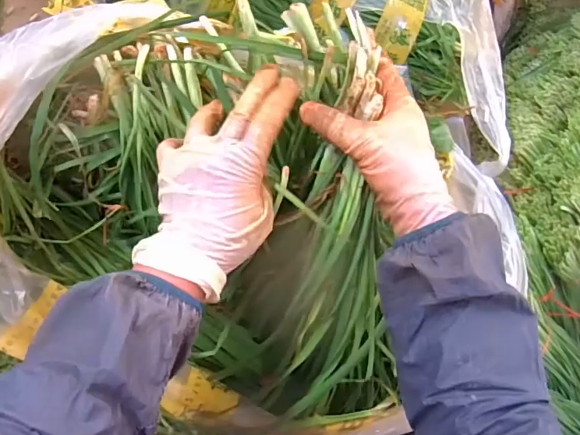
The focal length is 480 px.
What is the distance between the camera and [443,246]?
294 millimetres

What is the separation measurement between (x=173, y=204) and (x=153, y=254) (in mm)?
40

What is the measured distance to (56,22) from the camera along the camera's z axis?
35.1 cm

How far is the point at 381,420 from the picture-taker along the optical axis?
453 mm

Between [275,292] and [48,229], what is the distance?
0.227m

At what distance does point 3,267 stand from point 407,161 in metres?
0.337

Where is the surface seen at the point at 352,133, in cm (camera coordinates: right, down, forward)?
(4.2, -5.6, 31.8)

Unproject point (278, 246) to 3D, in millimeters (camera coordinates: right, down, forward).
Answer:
(-8, 22, 364)

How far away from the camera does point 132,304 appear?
249mm

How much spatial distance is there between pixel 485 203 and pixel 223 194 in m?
0.291

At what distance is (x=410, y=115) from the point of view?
32.9cm

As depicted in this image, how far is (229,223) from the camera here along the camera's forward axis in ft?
0.978

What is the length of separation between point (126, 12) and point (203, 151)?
169 mm

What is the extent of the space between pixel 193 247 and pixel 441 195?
0.168 metres

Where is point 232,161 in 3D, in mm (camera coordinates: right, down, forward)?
(-37, -37, 308)

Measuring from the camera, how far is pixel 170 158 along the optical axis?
0.329m

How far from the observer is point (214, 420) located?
412 millimetres

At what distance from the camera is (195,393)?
40.4cm
